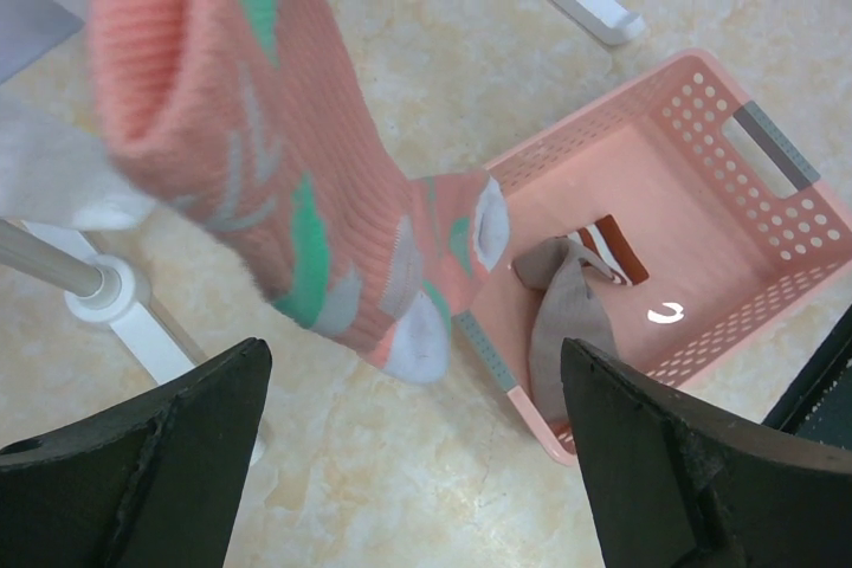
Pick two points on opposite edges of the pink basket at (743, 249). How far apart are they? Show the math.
Real size ≈ 20.9 cm
Opposite edges: (554, 126), (720, 362)
Apparent size = √((720 - 554)² + (362 - 126)²) = 289 px
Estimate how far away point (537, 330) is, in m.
0.406
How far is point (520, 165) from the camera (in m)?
0.411
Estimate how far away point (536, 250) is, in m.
0.423
